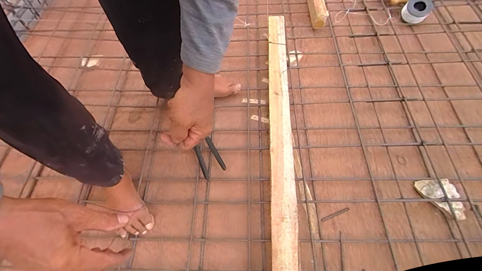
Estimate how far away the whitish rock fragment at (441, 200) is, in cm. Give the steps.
Edges: (414, 181), (465, 219)
Actual size ≈ 15.7 cm
Apparent size = √((465 − 414)² + (219 − 181)²) = 64 px
Focal length ≈ 240 px
Distance = focal length × actual size ÷ apparent size = 240 × 15.7 ÷ 64 = 58.9 cm
